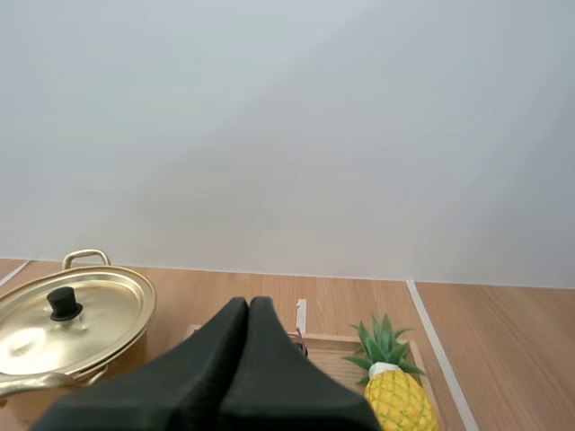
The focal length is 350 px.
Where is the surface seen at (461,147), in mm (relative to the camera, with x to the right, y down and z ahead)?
(219, -90, 445)

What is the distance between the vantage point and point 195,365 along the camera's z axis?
6.7 cm

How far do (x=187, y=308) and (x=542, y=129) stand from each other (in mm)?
510

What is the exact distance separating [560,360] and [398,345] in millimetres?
195

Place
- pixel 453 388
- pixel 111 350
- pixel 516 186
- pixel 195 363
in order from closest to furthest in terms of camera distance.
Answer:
pixel 195 363, pixel 111 350, pixel 453 388, pixel 516 186

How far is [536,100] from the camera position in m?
0.415

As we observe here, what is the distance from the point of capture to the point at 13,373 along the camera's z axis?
291 millimetres

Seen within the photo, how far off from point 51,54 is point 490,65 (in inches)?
20.83

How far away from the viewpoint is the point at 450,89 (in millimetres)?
416

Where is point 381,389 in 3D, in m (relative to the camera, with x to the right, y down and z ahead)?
(0.076, 0.143, 0.291)

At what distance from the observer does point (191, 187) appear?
49.6cm

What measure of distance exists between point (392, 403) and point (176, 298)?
32.5cm

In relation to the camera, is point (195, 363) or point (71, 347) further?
point (71, 347)

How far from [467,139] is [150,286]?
16.67 inches

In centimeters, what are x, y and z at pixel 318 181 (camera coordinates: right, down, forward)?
(3.8, -5.0, 47.9)

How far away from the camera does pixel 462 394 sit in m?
0.356

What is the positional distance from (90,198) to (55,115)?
0.122 meters

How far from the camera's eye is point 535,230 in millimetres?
487

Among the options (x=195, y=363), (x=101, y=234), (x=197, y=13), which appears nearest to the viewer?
(x=195, y=363)

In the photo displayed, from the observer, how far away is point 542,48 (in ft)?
1.286

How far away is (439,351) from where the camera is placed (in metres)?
0.409

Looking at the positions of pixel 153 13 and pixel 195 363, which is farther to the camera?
pixel 153 13

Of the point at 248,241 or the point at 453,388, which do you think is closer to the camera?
the point at 453,388
